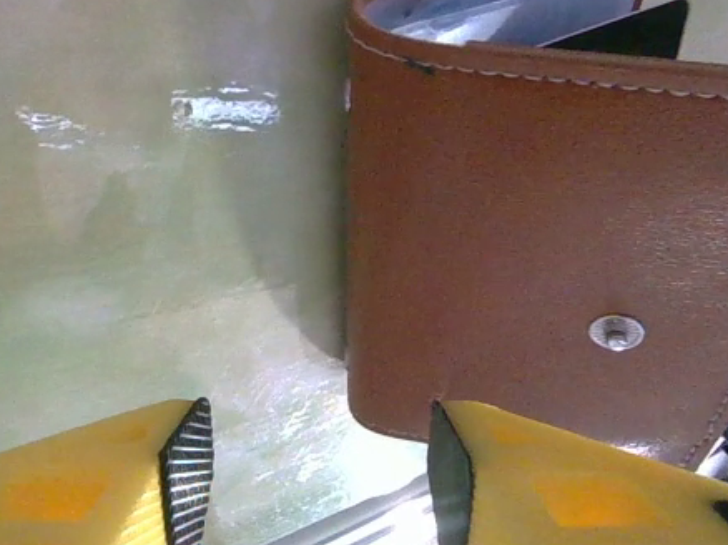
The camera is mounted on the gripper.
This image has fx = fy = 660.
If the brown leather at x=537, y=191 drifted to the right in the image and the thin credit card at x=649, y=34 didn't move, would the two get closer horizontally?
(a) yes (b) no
(a) yes
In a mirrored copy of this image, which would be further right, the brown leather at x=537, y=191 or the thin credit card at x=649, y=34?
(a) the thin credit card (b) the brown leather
(b) the brown leather
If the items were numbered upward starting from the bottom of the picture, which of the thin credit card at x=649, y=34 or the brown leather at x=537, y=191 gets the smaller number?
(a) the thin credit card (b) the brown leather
(b) the brown leather
